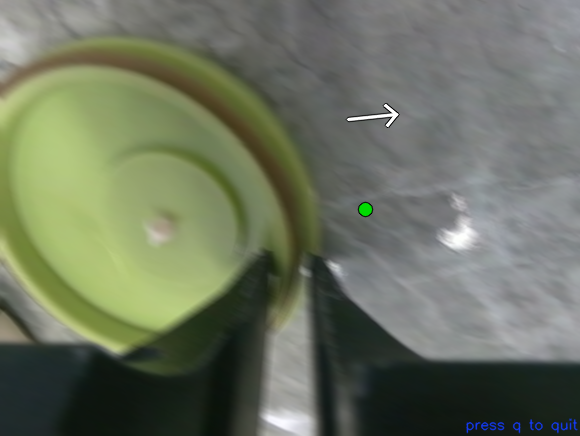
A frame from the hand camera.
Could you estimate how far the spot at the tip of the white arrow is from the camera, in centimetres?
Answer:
13 cm.
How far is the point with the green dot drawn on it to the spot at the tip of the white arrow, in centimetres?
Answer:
3 cm.
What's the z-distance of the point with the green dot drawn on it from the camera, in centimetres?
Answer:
14 cm.
